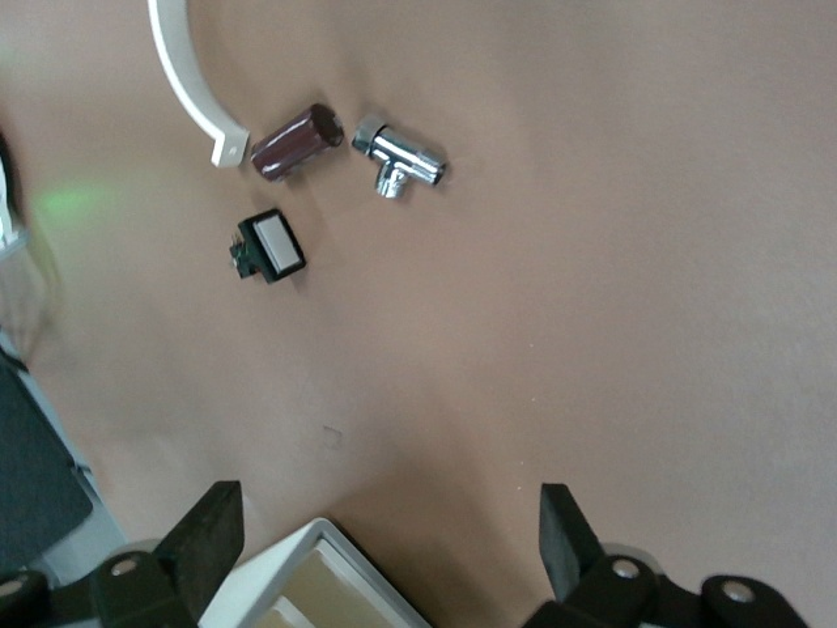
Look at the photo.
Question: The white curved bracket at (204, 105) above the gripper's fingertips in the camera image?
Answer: yes

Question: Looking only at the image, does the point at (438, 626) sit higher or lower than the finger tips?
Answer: lower

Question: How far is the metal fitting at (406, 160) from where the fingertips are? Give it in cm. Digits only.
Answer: 21.2

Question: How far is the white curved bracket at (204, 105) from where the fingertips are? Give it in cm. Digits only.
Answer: 32.5

